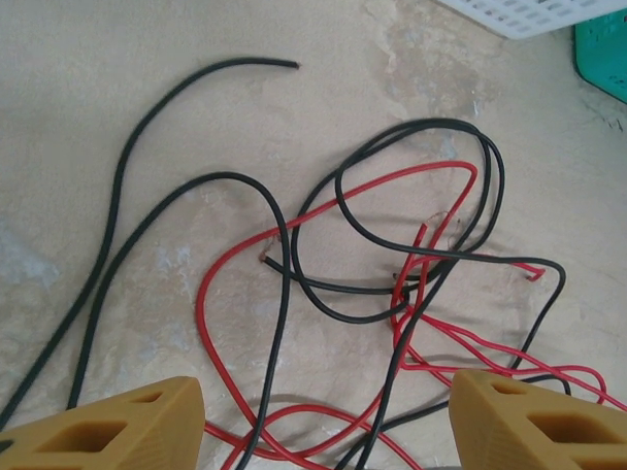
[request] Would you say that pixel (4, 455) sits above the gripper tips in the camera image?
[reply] No.
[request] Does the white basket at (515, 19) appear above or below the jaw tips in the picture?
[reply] Above.
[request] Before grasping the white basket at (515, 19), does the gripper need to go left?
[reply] No.
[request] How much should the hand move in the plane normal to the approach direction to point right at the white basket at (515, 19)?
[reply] 0.124 metres right and 0.090 metres up.
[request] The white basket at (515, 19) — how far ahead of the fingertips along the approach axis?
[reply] 0.226 metres.
